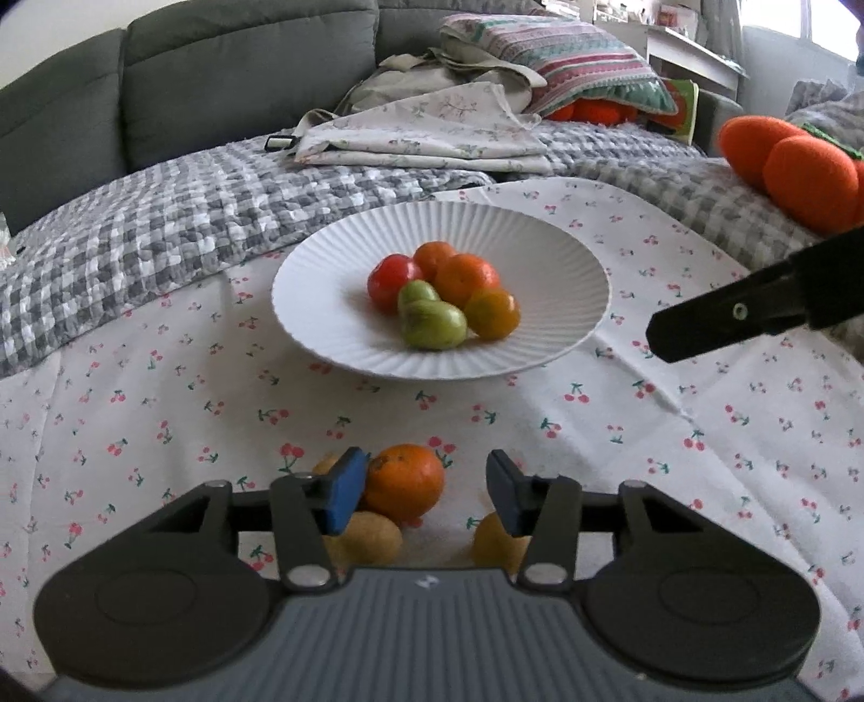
The straight-line distance between the green oval fruit located at 433,325 and the orange located at 463,274 is 49 millimetres.
The distance between the lens and the green oval fruit located at 433,325 is 205 millimetres.
The estimated width of the green oval fruit located at 433,325 is 34 millimetres.
In this image, the depth of the orange located at 463,274 is roughly 235 millimetres.
